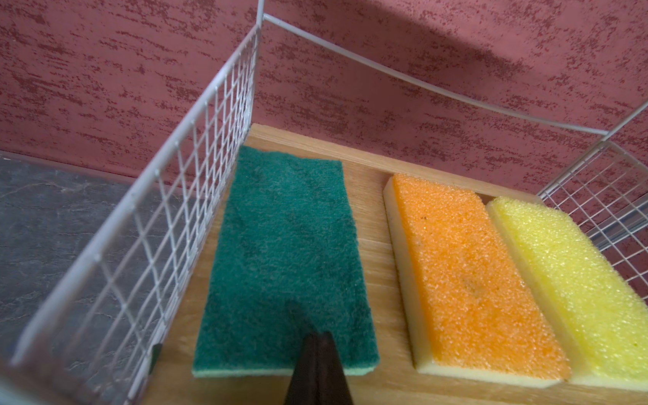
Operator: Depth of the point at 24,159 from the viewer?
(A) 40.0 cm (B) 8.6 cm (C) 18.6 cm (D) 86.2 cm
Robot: (A)
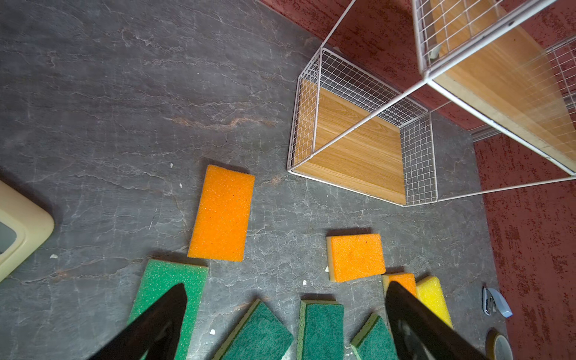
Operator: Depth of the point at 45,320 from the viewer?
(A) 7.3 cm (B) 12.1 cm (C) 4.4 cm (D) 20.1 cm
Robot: (D)
